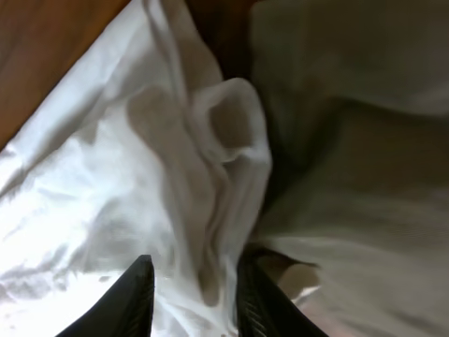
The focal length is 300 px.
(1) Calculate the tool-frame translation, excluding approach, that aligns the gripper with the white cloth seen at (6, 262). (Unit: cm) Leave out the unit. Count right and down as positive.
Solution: [-12.6, 6.9]
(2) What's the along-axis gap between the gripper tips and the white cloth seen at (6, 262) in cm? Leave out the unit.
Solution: 8.3
